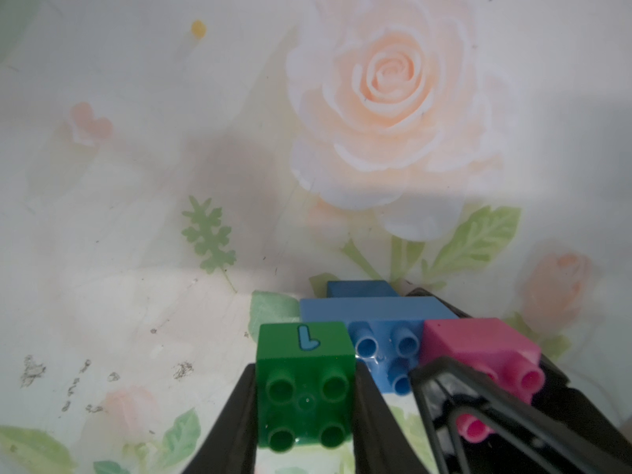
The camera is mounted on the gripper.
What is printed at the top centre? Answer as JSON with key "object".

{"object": "rose"}

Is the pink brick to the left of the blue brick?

No, the pink brick is to the right of the blue brick.

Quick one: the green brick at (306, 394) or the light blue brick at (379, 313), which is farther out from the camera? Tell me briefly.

The light blue brick sits farther back.

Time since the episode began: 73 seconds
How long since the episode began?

It has been 73 seconds since the episode began.

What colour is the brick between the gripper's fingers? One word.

Green

